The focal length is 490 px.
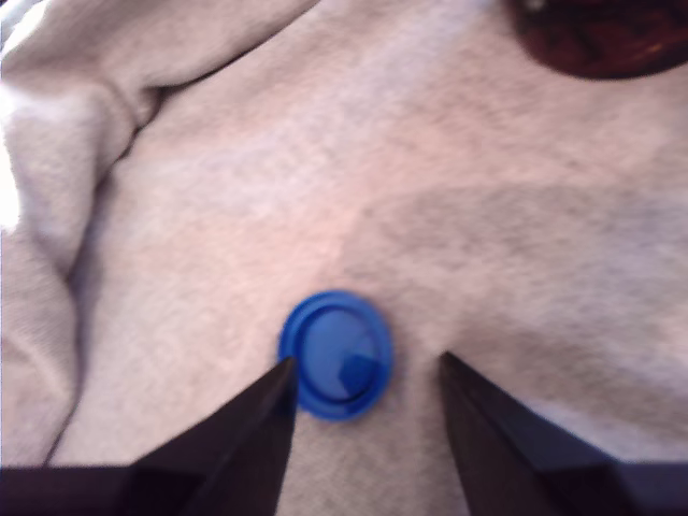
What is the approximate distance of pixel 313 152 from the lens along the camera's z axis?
0.589 ft

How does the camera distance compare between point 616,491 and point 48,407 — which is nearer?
point 616,491

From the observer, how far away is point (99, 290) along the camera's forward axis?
0.207m

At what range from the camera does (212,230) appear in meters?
0.188

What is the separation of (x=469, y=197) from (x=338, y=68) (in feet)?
0.255

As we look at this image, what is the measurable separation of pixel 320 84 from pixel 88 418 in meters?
0.157

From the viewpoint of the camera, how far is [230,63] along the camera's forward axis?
0.205m

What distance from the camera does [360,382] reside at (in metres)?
0.143

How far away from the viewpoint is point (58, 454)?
190 mm

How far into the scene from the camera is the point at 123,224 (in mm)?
209

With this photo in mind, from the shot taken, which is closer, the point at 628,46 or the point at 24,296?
the point at 628,46

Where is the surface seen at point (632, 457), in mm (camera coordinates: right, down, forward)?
(65, 46, 111)

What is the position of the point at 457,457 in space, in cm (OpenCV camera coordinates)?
(2.6, 4.7, 11.5)

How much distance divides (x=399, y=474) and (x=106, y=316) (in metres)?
0.137

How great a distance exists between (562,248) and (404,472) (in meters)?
0.074

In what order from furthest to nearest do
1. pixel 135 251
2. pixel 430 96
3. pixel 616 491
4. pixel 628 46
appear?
pixel 135 251 → pixel 430 96 → pixel 628 46 → pixel 616 491

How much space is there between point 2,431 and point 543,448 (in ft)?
0.667

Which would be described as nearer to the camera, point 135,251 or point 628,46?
point 628,46

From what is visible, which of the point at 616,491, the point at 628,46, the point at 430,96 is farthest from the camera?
the point at 430,96

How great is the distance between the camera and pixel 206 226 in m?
0.190

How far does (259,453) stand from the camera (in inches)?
3.90

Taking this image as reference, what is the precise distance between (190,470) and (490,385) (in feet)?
0.213

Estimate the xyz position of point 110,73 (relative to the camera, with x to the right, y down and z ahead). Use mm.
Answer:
(-97, -76, 201)
